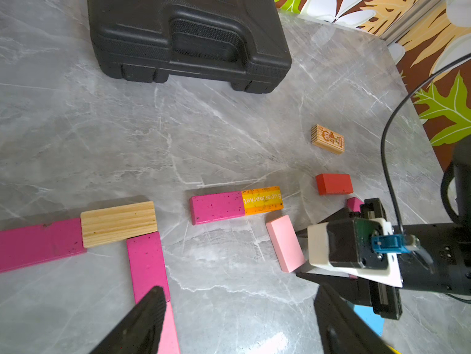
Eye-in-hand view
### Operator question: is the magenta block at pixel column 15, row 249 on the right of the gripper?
No

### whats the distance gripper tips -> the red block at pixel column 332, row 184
Roughly 26.7 cm

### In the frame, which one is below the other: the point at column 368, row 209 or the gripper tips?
The gripper tips

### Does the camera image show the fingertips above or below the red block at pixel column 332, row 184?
Below

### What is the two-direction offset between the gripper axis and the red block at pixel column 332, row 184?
14.2 cm right, then 5.9 cm down

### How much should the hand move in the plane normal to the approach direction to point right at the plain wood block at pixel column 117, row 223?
11.2 cm left, then 2.9 cm down

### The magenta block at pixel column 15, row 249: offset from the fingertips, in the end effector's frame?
17.0 cm left, then 2.6 cm down, then 5.6 cm forward

